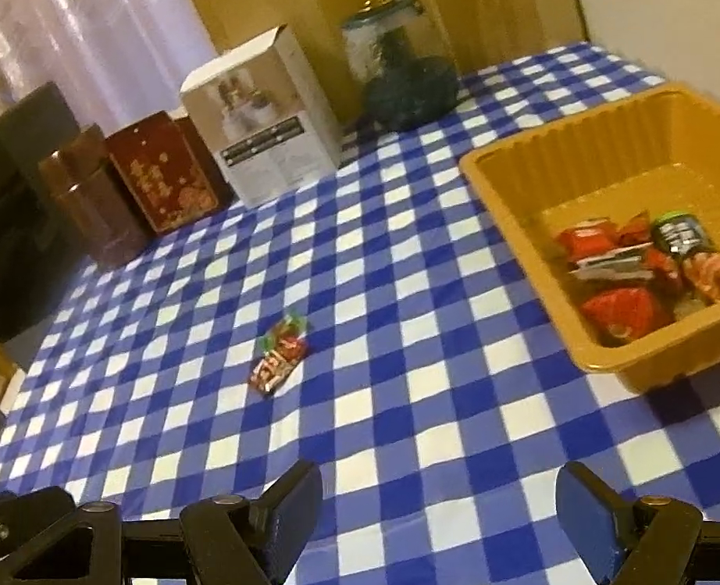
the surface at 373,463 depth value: 351 mm
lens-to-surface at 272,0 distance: 728 mm
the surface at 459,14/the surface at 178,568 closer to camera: the surface at 178,568
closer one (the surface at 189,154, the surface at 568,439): the surface at 568,439
